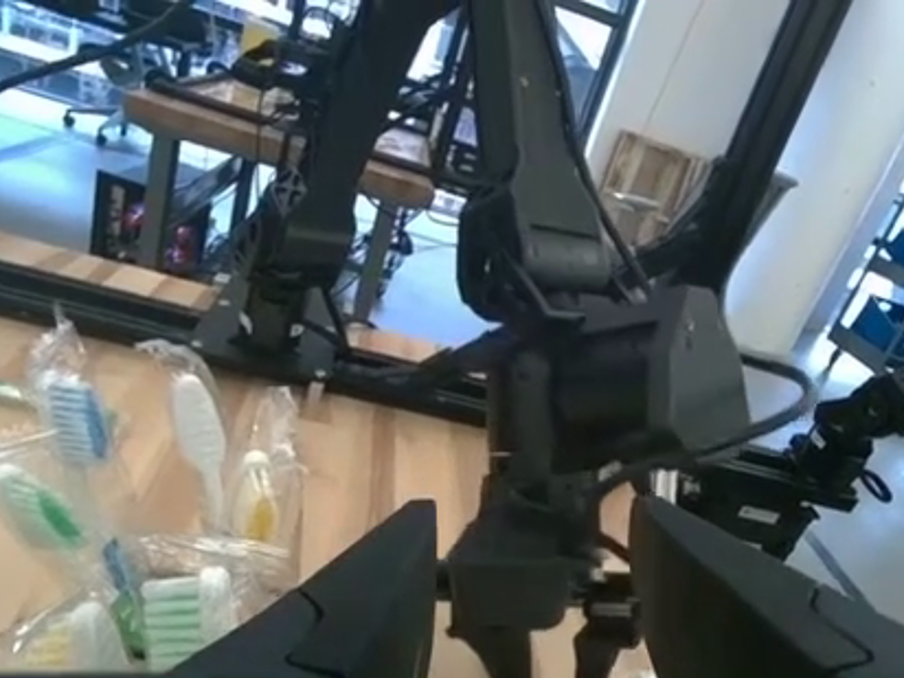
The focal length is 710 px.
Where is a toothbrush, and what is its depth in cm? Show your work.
Position in the image: (191, 602)
Edge pixels: (146, 628), (236, 607)
Size in pixels = √((236 - 146)² + (628 - 607)²) = 92 px
Real size ≈ 1.7 cm
Depth = focal length × real size / size in pixels = 710 × 1.7 / 92 = 13.1 cm
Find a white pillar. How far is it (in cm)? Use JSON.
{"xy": [902, 34], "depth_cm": 366.3}
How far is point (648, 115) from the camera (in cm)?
418.5
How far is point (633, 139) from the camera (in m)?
4.225
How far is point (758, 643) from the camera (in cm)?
6.8
